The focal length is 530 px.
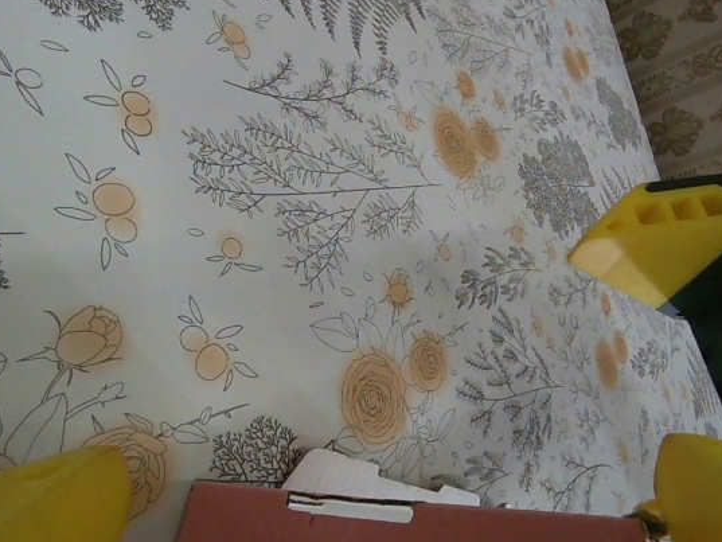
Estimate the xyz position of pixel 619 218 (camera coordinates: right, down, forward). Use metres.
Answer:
(0.095, -0.019, 0.189)

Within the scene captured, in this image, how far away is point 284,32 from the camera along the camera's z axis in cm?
24.1

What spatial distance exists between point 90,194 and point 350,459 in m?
0.131

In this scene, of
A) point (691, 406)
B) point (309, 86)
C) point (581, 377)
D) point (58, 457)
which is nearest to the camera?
point (58, 457)

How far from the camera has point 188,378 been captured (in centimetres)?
17.1

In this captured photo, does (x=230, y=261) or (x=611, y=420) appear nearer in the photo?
(x=230, y=261)

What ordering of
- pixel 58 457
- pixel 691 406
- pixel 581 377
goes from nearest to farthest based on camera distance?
pixel 58 457
pixel 581 377
pixel 691 406

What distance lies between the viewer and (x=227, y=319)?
0.610 feet

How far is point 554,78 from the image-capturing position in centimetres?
47.7

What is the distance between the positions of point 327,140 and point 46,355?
0.148 m

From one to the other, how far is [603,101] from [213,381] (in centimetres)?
55.4

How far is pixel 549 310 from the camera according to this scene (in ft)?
1.180

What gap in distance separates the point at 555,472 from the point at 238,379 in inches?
8.86

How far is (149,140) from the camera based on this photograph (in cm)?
18.2

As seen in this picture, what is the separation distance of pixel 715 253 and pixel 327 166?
162 mm

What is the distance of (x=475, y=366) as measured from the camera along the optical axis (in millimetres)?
282

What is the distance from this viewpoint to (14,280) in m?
0.144

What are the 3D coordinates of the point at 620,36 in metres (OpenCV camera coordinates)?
(0.372, -0.336, 0.735)

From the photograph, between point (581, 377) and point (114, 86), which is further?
point (581, 377)

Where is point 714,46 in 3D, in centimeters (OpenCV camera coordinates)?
(45.8, -29.1, 65.8)

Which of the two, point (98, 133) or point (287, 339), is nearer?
point (98, 133)

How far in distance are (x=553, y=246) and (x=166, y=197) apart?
296 mm

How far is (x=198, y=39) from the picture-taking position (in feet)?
0.678
